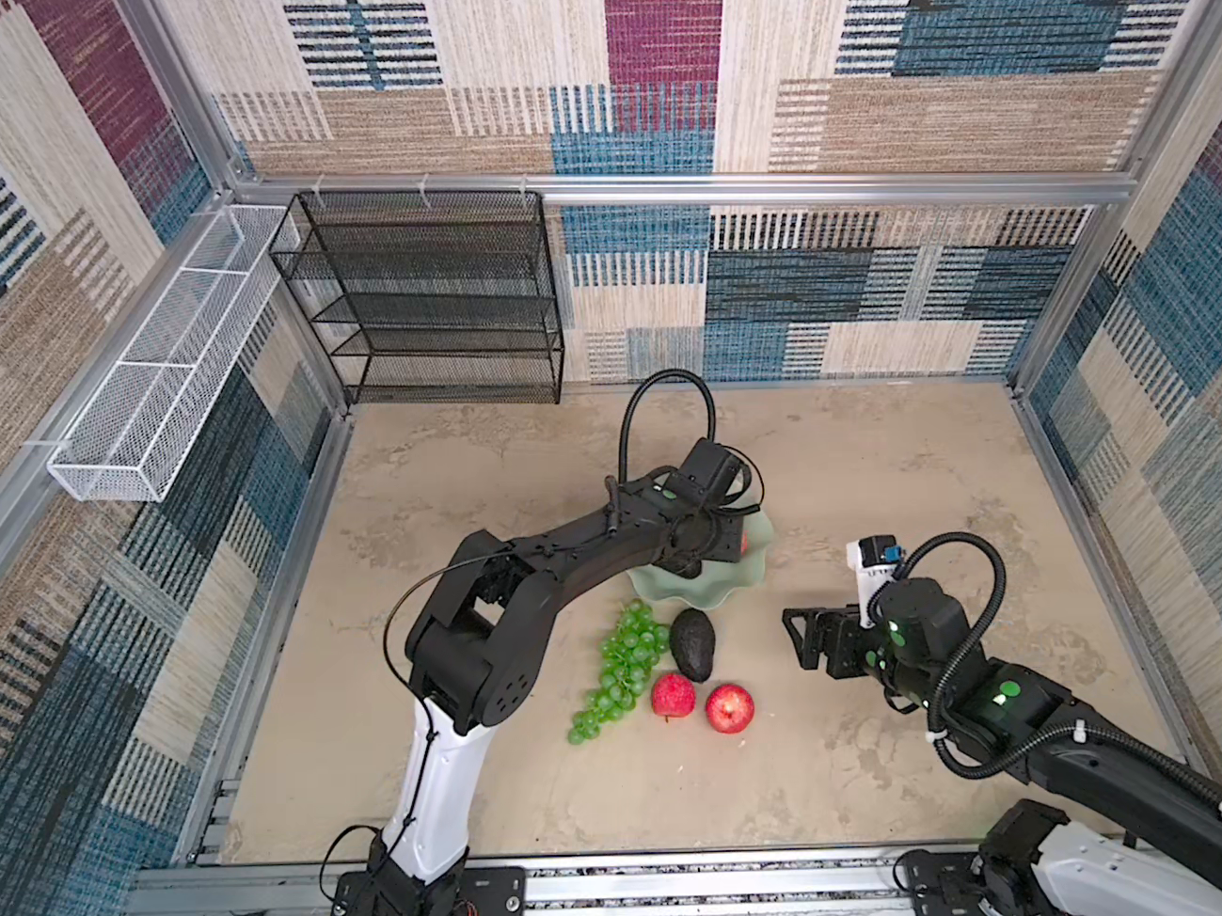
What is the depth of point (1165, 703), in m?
0.931
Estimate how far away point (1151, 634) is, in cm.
97.1
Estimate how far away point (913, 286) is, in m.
1.135
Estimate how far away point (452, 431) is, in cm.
118.8
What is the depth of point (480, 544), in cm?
56.4
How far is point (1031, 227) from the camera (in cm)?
104.9
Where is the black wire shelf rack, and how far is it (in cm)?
(417, 297), 113.0 cm
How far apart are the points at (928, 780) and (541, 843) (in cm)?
44.9
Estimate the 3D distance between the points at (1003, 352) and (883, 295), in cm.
26.2
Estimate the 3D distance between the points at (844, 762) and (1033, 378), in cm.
77.0
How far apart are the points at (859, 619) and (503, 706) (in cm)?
36.9
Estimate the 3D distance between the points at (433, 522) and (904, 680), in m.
0.700
